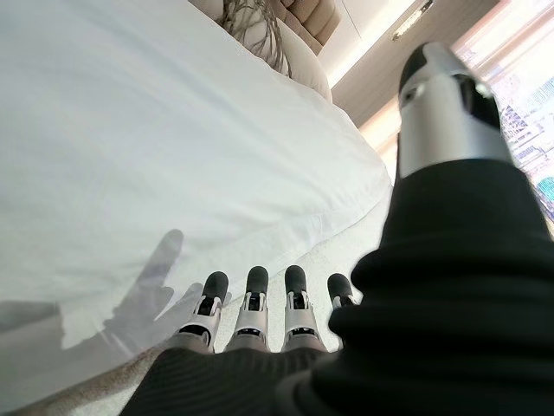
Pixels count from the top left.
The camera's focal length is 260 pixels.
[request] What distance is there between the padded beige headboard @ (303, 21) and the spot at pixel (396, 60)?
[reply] approx 117.9 centimeters
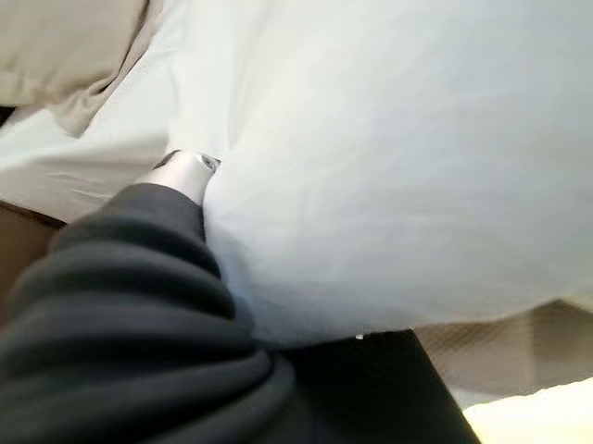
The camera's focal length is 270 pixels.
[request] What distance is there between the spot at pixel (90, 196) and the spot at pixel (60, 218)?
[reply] approx 7.4 centimeters
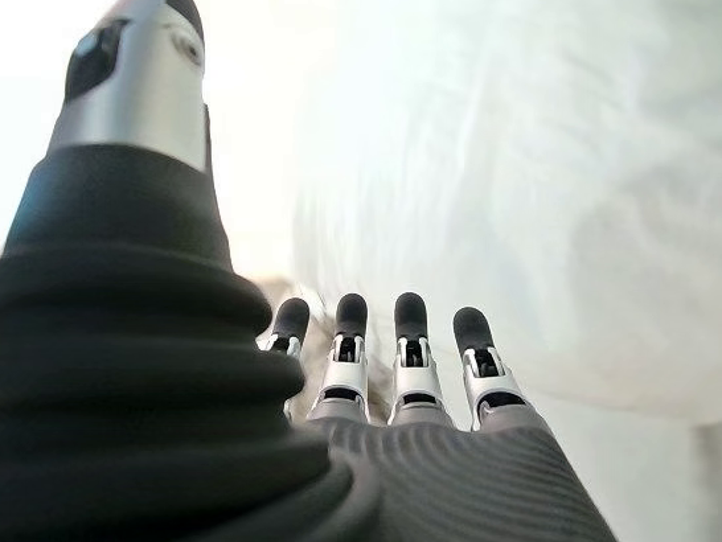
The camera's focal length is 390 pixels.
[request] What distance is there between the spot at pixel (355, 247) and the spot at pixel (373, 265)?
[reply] approx 5.4 centimeters
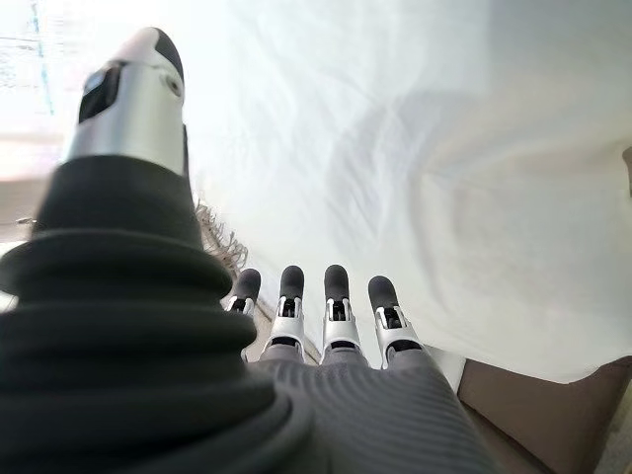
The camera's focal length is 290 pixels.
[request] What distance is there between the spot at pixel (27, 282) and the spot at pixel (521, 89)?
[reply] approx 26.4 centimeters
